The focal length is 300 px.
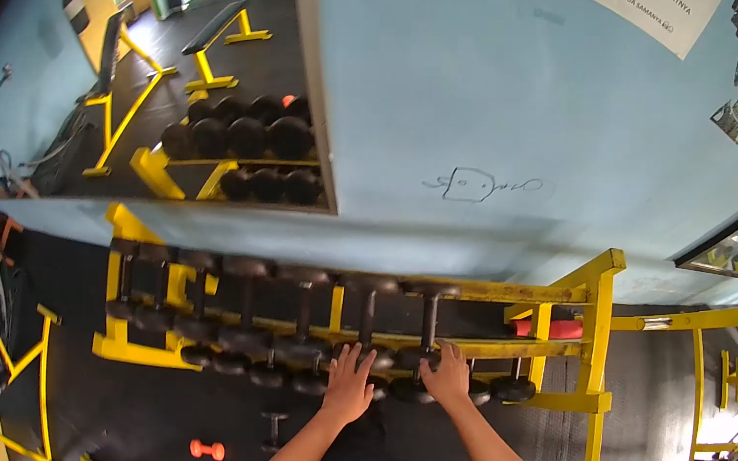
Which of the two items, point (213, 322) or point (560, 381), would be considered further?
point (560, 381)

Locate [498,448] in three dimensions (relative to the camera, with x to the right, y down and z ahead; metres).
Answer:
(0.200, 0.347, 0.355)

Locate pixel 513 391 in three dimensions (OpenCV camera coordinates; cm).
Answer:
(51.3, 57.4, 87.8)

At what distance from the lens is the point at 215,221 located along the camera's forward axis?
1123 mm

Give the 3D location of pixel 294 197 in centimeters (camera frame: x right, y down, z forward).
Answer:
(-31.9, -14.3, 125.2)

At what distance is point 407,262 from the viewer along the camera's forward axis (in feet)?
3.615

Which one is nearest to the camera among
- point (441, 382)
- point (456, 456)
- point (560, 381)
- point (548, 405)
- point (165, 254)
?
point (441, 382)

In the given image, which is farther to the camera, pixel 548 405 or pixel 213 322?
pixel 548 405

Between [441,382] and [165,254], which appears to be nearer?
[441,382]

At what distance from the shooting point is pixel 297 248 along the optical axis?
46.63 inches

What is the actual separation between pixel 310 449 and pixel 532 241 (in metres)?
0.834

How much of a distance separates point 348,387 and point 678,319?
123.1 cm

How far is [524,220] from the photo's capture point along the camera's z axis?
2.467 feet

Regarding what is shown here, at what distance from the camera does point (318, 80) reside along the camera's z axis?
434 mm

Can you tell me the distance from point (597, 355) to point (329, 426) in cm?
78.0

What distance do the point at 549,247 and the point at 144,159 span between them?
140.2 cm

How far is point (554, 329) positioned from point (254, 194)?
164.1cm

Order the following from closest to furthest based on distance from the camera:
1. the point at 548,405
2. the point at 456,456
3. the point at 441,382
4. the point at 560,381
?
the point at 441,382 → the point at 456,456 → the point at 548,405 → the point at 560,381

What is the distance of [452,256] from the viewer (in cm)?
104.1

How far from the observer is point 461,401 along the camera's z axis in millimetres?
459

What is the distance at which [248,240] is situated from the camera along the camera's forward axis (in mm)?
1177

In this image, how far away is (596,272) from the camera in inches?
27.73

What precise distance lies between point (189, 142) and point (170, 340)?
0.826 metres
